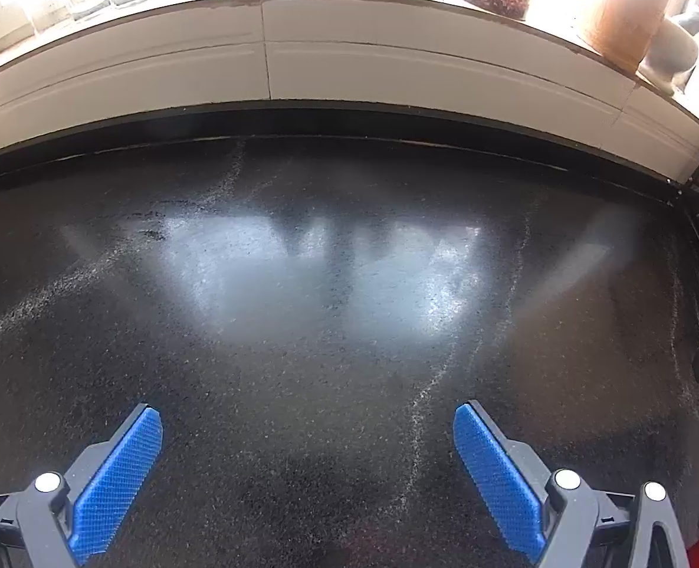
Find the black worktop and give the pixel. (302,299)
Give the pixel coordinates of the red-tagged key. red-tagged key not visible
